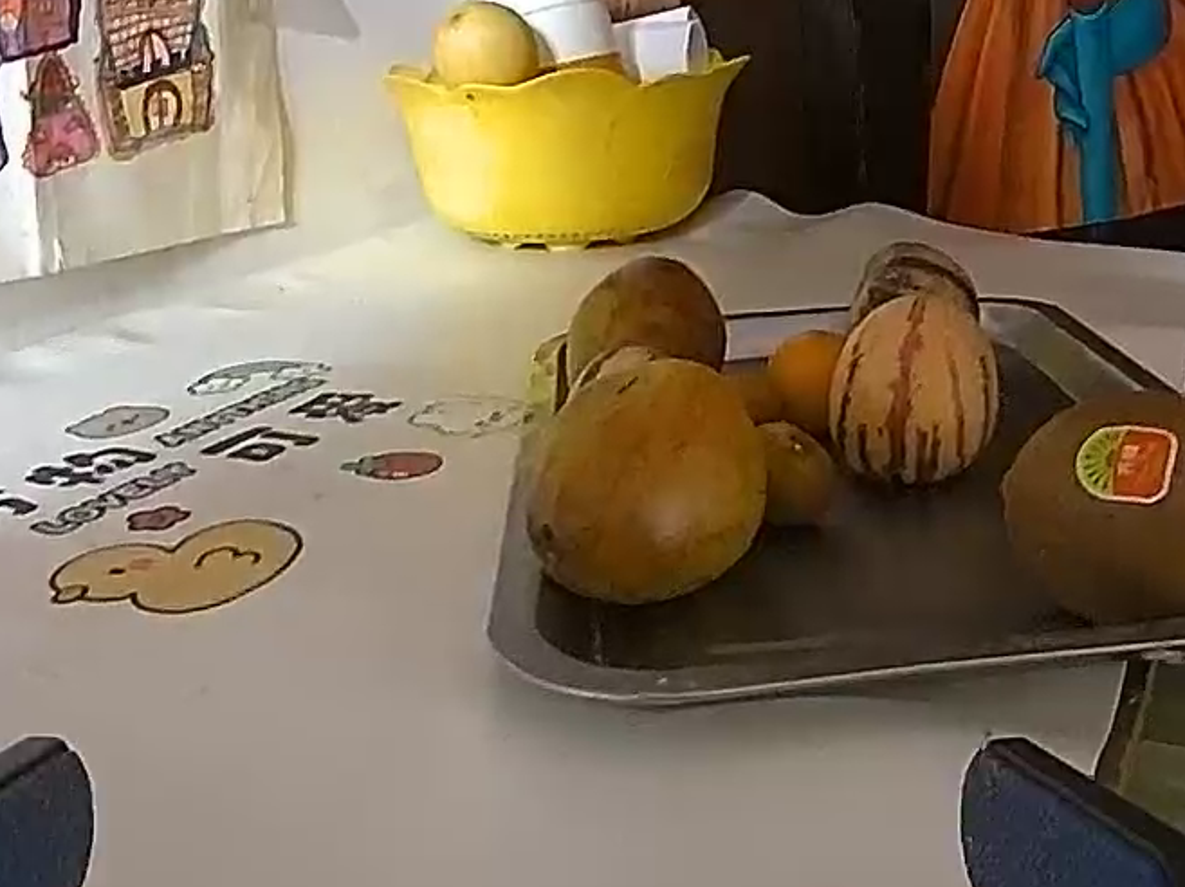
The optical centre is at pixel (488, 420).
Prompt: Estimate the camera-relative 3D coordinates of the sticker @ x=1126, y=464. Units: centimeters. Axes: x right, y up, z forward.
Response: (12.3, -0.8, 25.8)

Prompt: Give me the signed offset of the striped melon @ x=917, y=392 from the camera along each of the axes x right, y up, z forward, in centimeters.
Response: (10.8, 0.9, 36.0)

